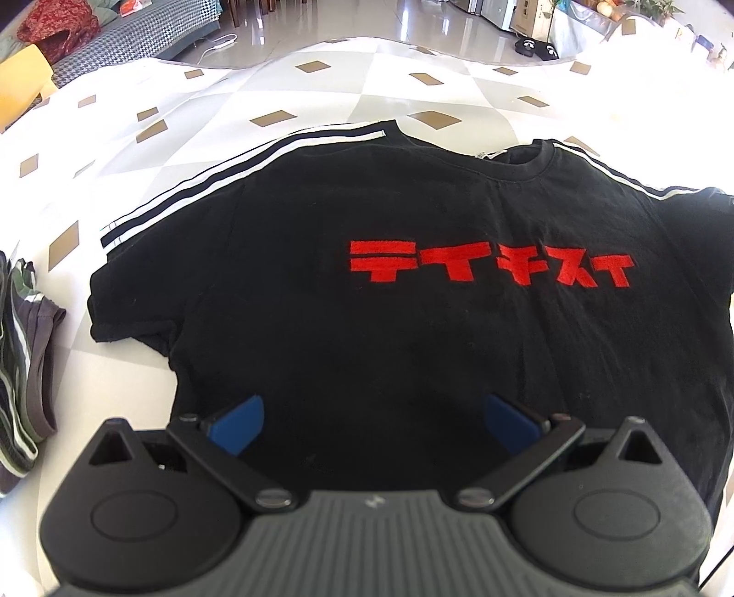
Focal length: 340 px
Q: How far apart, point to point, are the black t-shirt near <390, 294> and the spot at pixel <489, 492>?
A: I get 14 cm.
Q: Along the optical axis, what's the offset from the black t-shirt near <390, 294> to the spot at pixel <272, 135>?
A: It's 9 cm farther away.
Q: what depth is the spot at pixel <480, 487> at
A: 6 cm.
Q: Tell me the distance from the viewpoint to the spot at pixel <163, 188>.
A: Roughly 24 cm from the viewpoint.
